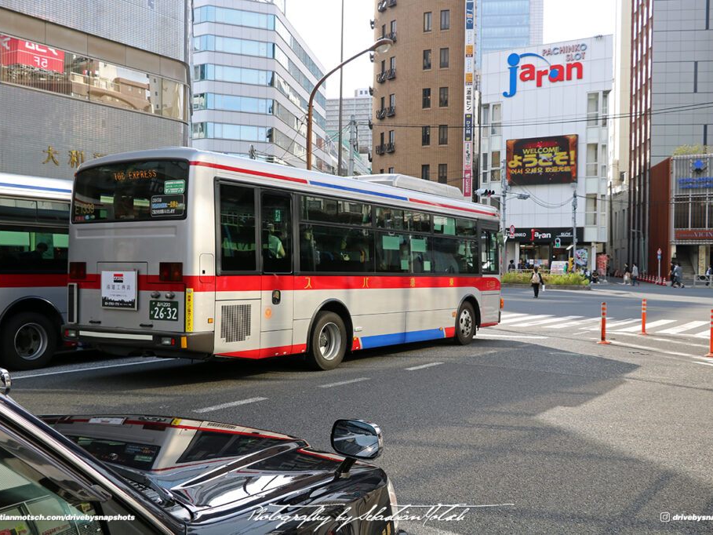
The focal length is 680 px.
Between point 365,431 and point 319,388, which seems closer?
point 365,431

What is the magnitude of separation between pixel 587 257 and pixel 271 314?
6072cm

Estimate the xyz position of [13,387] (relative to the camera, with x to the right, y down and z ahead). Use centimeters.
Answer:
(-421, 147, 841)

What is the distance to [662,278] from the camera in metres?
64.3

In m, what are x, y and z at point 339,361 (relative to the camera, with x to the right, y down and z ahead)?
(-0.27, 1.46, 10.67)

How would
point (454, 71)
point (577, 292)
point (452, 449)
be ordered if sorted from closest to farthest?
point (452, 449) → point (577, 292) → point (454, 71)

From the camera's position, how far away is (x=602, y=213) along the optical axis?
67527 millimetres

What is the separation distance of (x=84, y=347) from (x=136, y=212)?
3.44 m

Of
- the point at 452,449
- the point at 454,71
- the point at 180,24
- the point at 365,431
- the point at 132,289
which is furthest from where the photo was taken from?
the point at 454,71

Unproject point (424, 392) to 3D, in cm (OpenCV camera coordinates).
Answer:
(86, 158, 862)

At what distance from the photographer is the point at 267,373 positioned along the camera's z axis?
10170mm

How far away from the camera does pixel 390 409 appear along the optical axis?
7.47m

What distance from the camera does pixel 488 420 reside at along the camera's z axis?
7.03 metres

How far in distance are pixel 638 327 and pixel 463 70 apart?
176 ft

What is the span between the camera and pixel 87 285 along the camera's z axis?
9.13m

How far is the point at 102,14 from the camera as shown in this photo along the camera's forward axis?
66.6 ft

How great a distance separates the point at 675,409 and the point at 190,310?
5841mm

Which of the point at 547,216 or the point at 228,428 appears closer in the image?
the point at 228,428

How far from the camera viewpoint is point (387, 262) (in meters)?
12.0

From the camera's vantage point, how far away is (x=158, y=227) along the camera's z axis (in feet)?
27.9

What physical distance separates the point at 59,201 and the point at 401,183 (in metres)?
6.06

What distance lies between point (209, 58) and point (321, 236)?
6097 centimetres

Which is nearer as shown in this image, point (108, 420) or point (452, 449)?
point (108, 420)
